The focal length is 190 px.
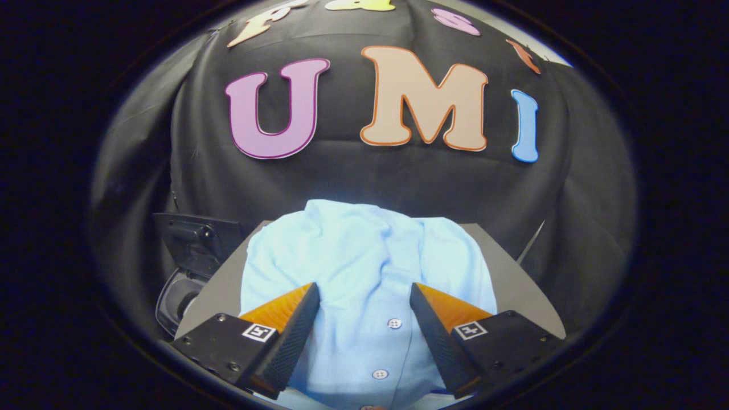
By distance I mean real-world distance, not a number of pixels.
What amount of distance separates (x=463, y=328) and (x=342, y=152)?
415 millimetres

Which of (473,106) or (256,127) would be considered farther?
(256,127)

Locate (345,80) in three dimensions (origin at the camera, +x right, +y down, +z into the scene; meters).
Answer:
(-0.049, -0.329, 0.302)

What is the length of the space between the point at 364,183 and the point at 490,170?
13.72 inches

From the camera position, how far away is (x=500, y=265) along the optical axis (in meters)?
0.18

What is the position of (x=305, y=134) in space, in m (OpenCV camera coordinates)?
(-0.145, -0.206, 0.378)

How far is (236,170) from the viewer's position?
0.43 metres

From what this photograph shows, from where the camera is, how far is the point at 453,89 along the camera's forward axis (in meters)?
0.31

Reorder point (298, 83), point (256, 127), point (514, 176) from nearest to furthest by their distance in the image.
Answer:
point (298, 83), point (256, 127), point (514, 176)

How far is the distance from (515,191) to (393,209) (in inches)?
16.15

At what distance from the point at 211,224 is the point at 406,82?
0.52 m

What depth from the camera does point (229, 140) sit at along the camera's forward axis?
378 mm

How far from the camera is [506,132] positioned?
0.37 m

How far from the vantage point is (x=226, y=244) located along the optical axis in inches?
11.06

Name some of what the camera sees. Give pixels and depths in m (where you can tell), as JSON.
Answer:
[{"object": "grey table", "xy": [510, 279], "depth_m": 0.157}, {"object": "dark washing machine", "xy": [176, 295]}, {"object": "light blue buttoned shirt", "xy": [359, 267]}]

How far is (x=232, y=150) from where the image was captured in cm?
39.6

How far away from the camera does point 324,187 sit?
0.45 metres

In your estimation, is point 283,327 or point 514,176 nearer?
point 283,327
